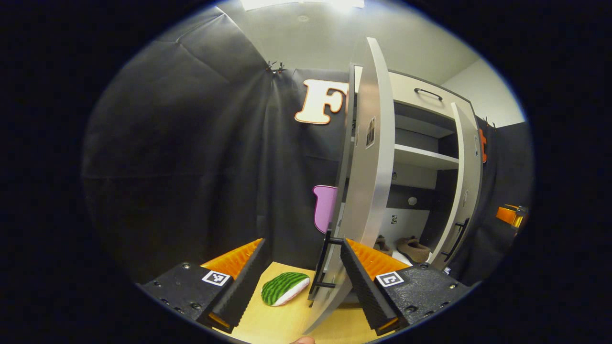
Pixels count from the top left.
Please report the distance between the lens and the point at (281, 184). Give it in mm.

726 mm

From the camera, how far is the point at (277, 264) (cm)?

74.3 cm

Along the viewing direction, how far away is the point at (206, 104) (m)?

0.334 m

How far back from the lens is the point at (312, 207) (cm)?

71.1 cm

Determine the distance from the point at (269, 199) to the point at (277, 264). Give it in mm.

466 mm

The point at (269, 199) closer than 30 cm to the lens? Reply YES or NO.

NO

